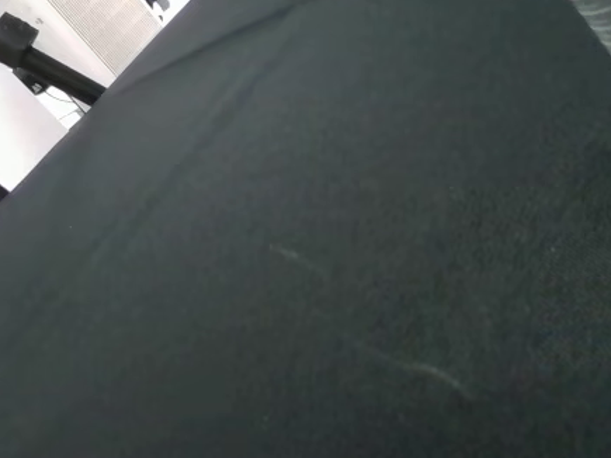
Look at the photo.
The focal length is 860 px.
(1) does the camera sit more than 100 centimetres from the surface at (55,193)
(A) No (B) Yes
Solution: (A)
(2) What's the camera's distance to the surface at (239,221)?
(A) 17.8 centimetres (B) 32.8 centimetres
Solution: (B)
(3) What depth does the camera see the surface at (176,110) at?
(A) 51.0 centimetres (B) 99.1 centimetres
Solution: (A)
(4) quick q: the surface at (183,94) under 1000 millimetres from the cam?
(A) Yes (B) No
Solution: (A)
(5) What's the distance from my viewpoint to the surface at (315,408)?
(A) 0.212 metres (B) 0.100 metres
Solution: (A)
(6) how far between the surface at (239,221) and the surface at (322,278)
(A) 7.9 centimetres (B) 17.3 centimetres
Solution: (A)
